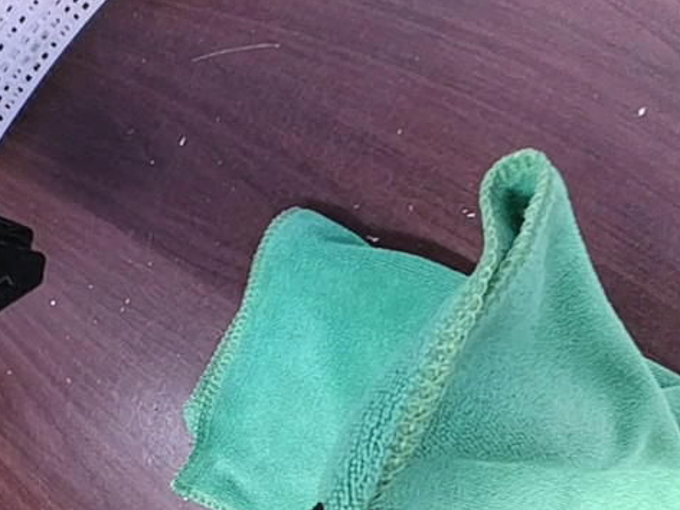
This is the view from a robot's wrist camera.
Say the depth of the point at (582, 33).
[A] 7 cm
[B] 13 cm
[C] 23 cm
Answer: C
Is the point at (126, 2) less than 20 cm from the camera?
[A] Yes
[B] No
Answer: B
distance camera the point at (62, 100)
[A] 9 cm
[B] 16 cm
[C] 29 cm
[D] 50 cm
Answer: C
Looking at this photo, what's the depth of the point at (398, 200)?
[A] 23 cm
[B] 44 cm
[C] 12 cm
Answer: A
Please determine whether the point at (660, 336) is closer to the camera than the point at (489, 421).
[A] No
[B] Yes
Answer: A
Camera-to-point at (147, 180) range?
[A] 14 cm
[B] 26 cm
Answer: B
